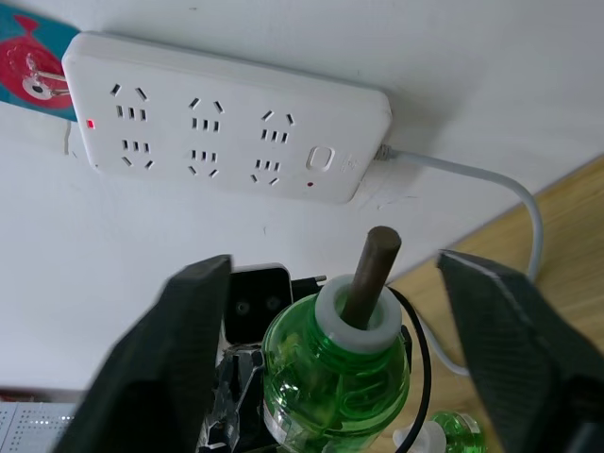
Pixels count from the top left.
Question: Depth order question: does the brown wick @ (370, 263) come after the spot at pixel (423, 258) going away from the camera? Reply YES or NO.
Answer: NO

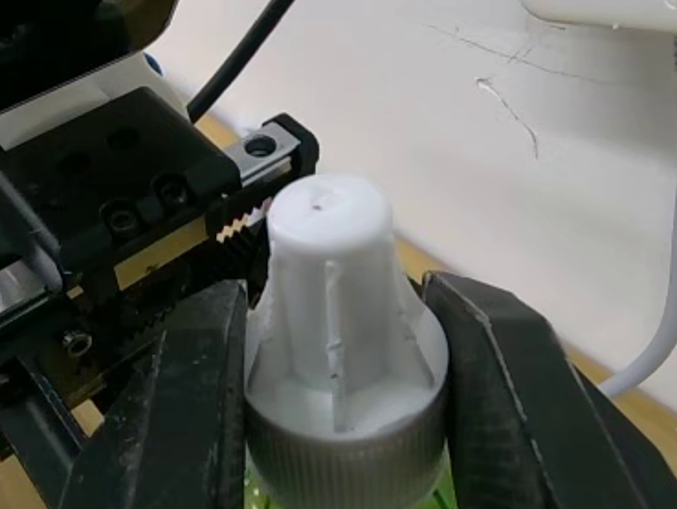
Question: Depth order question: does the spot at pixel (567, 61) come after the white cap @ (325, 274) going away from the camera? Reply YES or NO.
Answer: YES

